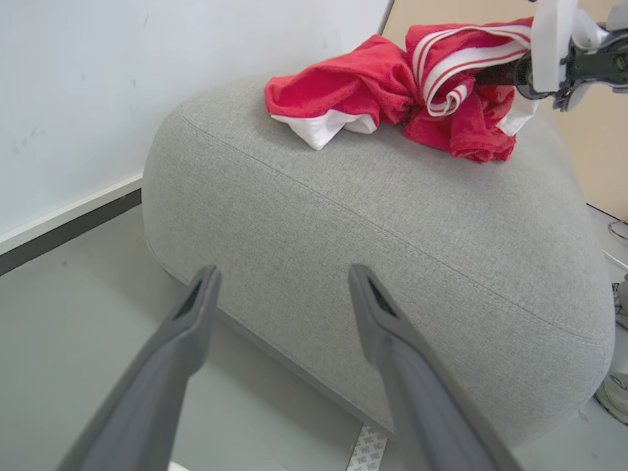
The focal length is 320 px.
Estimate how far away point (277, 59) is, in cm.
87.4
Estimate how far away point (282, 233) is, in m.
0.325
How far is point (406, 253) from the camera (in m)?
0.291
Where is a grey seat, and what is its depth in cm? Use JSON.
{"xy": [381, 215], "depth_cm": 30.1}
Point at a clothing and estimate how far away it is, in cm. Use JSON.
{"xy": [381, 91], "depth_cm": 30.0}
